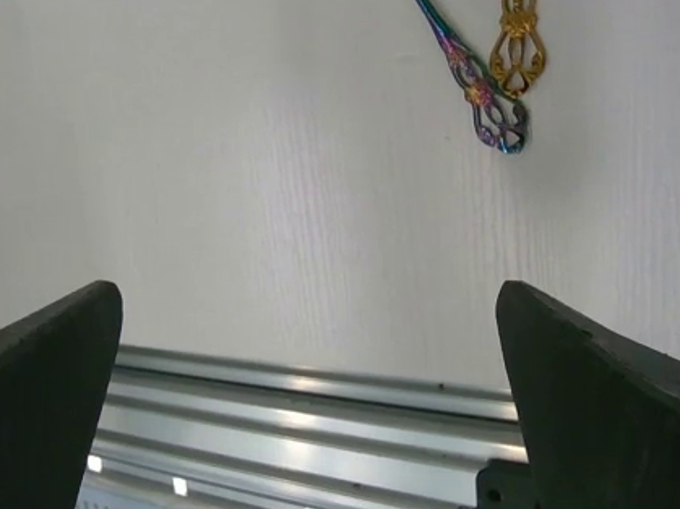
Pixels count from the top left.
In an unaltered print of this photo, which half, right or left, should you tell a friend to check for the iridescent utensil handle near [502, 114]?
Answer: Right
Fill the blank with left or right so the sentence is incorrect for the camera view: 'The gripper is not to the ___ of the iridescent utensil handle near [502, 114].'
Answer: Left
